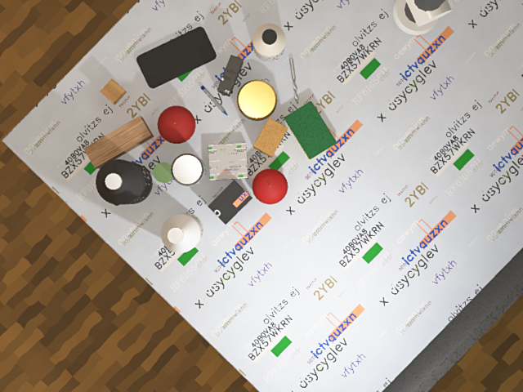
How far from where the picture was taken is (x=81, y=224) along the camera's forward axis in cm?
337.0

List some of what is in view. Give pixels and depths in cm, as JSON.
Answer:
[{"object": "sponge", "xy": [310, 130], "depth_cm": 243.2}, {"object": "block", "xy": [118, 142], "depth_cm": 238.8}]

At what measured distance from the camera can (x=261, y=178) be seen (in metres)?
2.392

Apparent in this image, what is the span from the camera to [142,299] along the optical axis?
3.370 m

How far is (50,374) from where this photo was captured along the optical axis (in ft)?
11.056

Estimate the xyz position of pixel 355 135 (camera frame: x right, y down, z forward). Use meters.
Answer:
(0.199, -0.128, 2.456)

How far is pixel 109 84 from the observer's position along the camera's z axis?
2418 millimetres

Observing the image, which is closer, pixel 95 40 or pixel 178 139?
pixel 178 139

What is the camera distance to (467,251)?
8.056 feet

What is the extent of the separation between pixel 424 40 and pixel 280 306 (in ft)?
2.114

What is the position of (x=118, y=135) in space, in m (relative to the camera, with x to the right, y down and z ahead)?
(-0.295, -0.126, 2.388)

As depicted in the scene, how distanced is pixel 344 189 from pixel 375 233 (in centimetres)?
11.5

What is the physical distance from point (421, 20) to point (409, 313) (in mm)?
621

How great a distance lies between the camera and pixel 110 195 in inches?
86.37

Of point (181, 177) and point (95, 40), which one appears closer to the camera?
point (181, 177)

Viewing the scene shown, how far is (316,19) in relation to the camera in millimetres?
2456

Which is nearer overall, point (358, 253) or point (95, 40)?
point (358, 253)

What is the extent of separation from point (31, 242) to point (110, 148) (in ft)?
3.517
